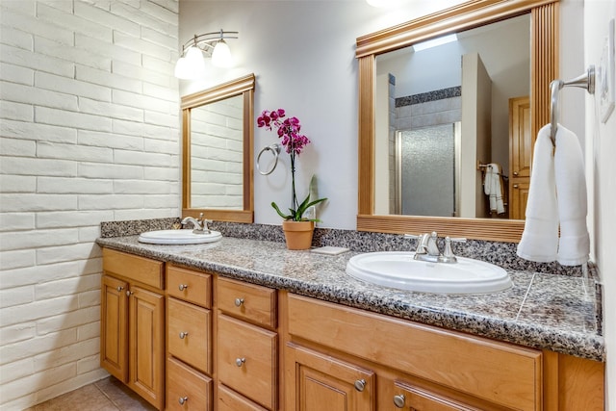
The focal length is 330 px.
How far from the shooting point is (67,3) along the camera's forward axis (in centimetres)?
186

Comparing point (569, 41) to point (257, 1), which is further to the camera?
point (257, 1)

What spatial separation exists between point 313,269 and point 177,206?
1.56 metres

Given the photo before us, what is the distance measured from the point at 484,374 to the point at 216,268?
2.95 feet

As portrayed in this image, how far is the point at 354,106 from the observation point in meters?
1.53

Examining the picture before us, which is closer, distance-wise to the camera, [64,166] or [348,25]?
[348,25]

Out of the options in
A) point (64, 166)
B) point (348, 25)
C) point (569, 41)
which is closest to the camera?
point (569, 41)

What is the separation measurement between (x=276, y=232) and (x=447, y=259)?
959 millimetres

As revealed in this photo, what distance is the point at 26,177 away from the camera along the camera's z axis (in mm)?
1708

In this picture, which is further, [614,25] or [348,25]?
[348,25]

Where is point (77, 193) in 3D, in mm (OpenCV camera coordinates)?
(-1294, -65, 1879)

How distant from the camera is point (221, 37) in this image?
6.60 feet

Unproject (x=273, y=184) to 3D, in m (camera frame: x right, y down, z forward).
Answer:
(-0.19, -0.12, 1.86)

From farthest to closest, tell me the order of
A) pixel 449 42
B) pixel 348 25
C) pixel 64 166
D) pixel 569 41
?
pixel 64 166
pixel 348 25
pixel 449 42
pixel 569 41

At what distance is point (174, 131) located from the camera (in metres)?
2.36

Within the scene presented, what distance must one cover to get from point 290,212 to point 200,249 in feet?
1.60

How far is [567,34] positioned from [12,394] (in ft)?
9.22

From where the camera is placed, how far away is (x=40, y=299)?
177 centimetres

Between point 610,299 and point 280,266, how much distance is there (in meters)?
0.89

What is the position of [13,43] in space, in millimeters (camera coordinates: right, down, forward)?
(-1474, -810, 1678)

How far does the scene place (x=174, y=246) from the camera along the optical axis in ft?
5.44

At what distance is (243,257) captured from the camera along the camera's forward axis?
1.37 m

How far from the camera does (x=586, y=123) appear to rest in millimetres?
1014
